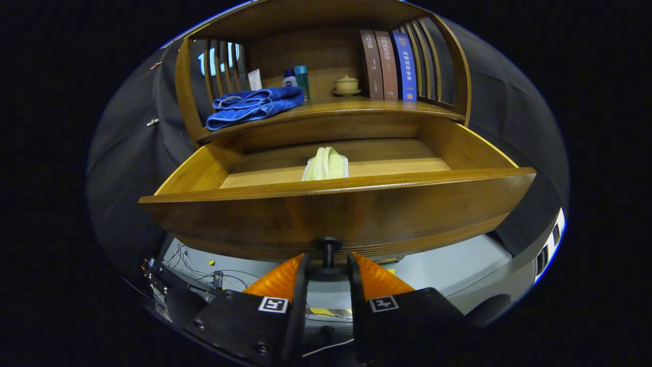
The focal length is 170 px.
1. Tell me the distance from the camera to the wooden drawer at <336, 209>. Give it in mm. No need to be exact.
About 110 millimetres from the camera.
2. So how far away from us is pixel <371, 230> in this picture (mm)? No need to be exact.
It's roughly 125 millimetres from the lens.
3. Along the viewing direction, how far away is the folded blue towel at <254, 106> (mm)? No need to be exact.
It's about 244 millimetres away.
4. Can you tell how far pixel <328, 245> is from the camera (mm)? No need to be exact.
Roughly 129 millimetres from the viewpoint.
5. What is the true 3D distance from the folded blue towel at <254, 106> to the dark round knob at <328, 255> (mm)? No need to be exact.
That's roughly 296 millimetres.
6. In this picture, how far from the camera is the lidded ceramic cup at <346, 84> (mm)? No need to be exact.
Looks like 381 millimetres.
